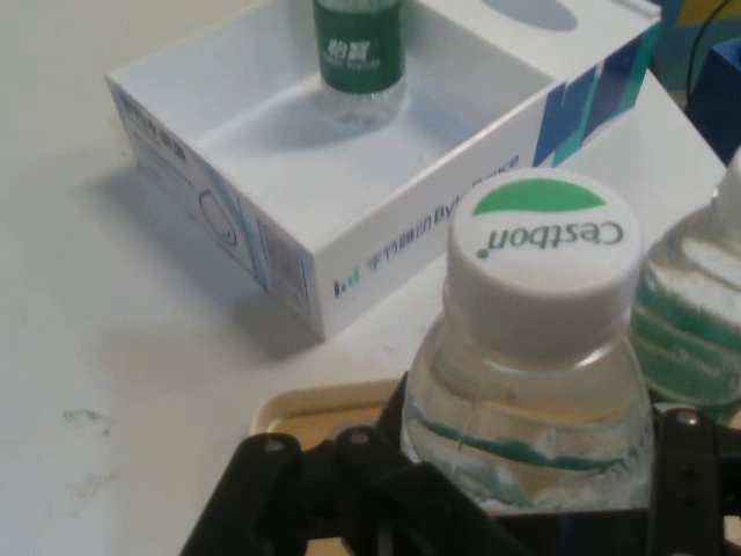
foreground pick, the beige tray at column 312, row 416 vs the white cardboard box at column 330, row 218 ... The beige tray.
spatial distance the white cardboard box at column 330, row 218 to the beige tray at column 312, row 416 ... 14.5 cm.
